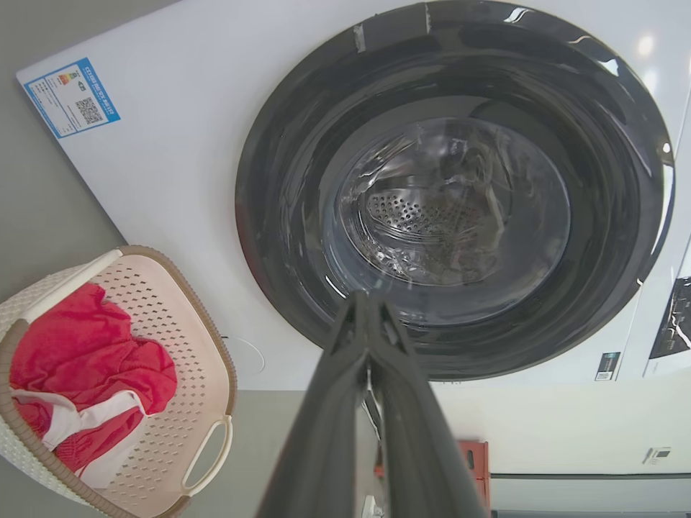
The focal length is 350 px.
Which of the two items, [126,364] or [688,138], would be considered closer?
[688,138]

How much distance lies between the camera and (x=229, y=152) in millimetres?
411

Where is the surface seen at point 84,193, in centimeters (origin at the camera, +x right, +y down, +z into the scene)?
(-35.2, -8.9, 48.2)

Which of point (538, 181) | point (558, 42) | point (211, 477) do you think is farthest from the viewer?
point (211, 477)

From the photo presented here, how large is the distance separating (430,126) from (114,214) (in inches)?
17.63

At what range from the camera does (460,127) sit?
1.173ft

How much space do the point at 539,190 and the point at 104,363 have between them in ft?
1.827

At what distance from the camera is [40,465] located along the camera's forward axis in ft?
0.946

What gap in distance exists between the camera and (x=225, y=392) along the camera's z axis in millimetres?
531

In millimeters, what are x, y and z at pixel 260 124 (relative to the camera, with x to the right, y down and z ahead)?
(-89, -141, 365)

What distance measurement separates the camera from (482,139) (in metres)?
0.361

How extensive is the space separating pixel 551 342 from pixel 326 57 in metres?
0.444

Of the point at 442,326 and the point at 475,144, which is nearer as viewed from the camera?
the point at 475,144

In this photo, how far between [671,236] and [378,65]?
1.212 ft

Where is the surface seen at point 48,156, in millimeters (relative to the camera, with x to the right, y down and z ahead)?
(-372, -129, 444)

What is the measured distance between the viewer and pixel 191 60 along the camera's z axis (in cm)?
35.8

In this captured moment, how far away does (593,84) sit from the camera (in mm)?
271

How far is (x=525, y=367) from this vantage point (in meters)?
0.492

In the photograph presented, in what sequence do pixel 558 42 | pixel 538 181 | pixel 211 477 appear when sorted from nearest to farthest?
pixel 558 42
pixel 538 181
pixel 211 477

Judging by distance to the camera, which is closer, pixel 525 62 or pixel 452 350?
pixel 525 62

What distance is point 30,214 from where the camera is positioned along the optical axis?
42.1 centimetres

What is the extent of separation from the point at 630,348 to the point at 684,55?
383 millimetres

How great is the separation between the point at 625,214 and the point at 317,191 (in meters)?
0.330
